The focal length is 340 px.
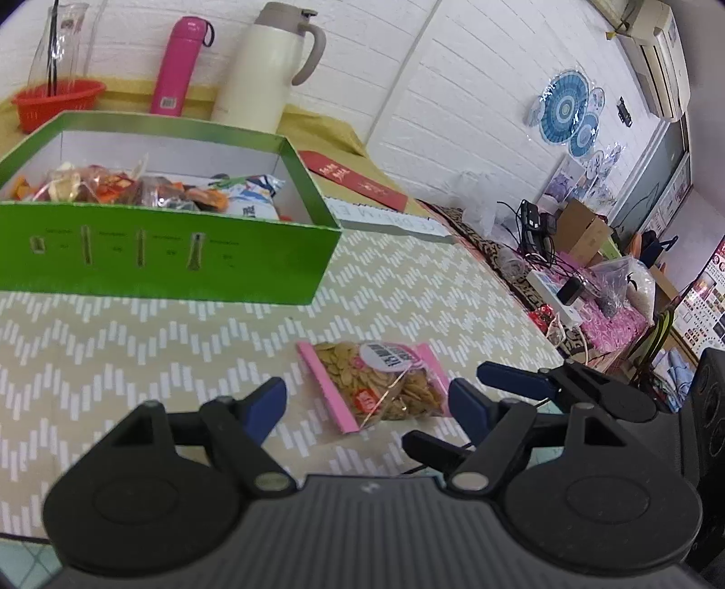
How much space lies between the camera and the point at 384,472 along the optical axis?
177mm

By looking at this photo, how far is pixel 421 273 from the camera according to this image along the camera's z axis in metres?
0.380

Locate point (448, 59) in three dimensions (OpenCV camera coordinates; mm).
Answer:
(185, -600, 663)

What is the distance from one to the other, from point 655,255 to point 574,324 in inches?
94.21

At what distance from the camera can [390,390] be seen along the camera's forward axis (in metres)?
0.186

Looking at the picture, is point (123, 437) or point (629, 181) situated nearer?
point (123, 437)

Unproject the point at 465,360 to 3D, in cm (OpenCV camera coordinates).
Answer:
(8.2, 5.3, 29.2)

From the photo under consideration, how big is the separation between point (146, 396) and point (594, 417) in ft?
0.645

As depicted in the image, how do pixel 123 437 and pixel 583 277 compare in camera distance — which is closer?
pixel 123 437

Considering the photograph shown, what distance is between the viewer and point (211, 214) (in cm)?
17.2

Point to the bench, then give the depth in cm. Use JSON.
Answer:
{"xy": [136, 335], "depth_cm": 16.6}

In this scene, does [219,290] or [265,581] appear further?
[219,290]

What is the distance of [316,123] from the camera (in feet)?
2.103

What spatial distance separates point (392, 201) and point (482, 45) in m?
0.581

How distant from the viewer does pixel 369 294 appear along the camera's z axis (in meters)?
0.305

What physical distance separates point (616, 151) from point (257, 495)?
1.937 meters

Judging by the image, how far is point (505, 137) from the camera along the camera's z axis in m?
0.934

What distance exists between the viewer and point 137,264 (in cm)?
16.9
